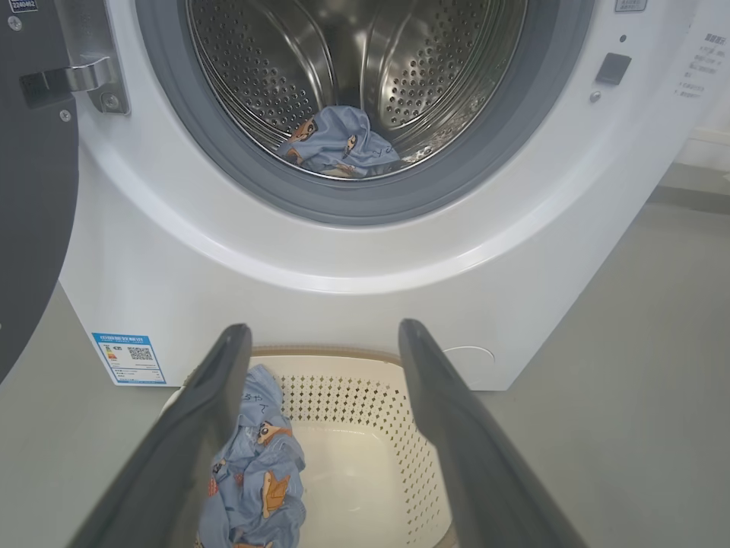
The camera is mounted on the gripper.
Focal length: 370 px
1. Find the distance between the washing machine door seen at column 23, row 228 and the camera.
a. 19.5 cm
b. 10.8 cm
a
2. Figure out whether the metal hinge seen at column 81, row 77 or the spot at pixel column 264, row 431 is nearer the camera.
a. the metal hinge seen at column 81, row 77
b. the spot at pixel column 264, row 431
a
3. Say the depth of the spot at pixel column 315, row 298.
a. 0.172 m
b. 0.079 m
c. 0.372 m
c
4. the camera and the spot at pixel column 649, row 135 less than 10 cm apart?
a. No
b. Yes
a
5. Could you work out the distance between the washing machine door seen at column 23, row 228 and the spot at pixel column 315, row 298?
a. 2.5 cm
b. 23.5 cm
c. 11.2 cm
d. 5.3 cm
b
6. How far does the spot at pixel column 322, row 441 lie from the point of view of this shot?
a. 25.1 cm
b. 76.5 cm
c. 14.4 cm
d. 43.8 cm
d
